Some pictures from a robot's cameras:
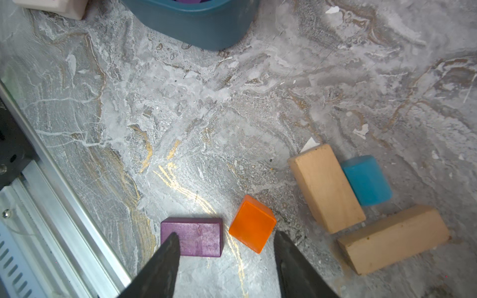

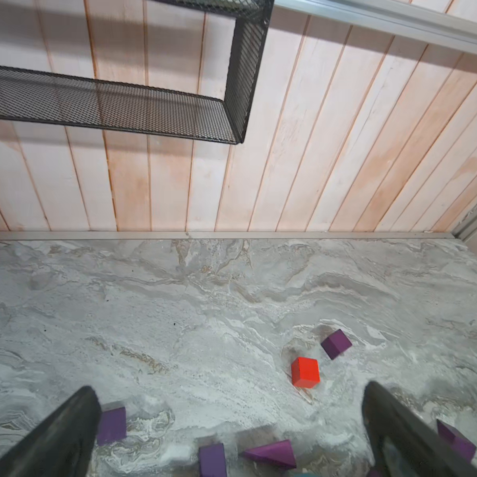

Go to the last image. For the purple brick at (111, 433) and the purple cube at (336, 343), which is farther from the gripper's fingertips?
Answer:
the purple cube
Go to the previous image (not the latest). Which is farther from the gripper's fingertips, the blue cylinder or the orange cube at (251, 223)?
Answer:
the blue cylinder
